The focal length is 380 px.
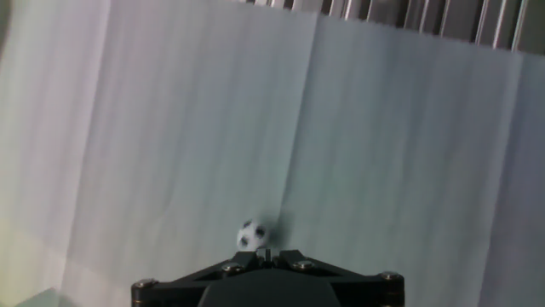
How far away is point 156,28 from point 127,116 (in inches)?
3.82

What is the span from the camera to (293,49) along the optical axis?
40.4 centimetres

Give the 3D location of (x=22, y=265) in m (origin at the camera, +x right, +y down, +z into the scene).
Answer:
(-0.270, 0.123, 0.412)

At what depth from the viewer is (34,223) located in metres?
0.41

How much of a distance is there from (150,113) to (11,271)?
226mm

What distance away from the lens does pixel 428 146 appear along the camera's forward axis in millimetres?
405

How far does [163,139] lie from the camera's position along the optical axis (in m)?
0.41

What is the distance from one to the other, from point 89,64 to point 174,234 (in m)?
0.20

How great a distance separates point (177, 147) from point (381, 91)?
0.22 metres

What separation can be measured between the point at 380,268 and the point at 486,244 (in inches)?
4.52

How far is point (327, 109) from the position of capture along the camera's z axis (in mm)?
405

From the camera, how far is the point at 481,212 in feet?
1.33

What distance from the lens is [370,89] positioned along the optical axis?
15.92 inches

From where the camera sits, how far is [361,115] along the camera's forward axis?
1.329ft

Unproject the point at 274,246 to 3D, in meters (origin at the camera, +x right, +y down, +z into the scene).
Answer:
(-0.001, 0.103, 0.408)

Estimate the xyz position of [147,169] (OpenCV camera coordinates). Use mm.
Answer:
(-135, 20, 408)

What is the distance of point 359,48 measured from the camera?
1.324ft

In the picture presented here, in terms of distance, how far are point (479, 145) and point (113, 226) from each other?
1.297ft
